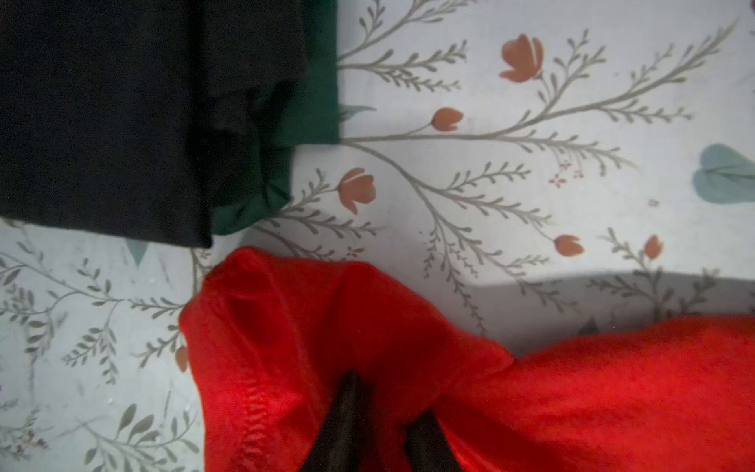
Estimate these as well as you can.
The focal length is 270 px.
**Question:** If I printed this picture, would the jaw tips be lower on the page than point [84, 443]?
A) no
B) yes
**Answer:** A

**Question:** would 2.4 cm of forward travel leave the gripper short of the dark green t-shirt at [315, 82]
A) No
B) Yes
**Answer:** B

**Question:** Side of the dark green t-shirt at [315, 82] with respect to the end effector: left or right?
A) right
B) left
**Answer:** B

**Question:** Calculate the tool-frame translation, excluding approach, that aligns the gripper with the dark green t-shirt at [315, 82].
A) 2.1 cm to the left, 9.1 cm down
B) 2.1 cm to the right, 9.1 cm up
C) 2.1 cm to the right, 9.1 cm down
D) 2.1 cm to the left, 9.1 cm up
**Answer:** D

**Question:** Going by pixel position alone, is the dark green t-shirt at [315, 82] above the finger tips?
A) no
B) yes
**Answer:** B

